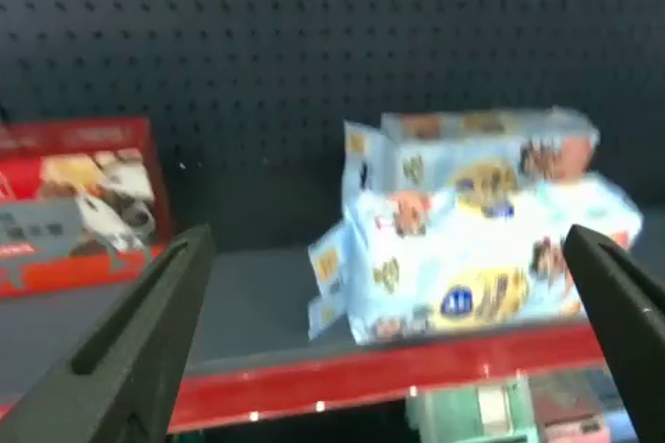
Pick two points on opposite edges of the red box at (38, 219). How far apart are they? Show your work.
Physical size ≈ 13.3 cm
Opposite edges: (33, 124), (43, 290)
Size in pixels = √((43 − 33)² + (290 − 124)²) = 166 px
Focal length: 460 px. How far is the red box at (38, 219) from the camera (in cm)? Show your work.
Depth = focal length × physical size / size in pixels = 460 × 13.3 / 166 = 36.9 cm
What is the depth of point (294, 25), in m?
0.487
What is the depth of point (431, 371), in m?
0.364
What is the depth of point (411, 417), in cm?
70.6
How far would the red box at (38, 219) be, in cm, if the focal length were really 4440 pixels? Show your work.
Depth = focal length × physical size / size in pixels = 4440 × 13.3 / 166 = 355.7 cm
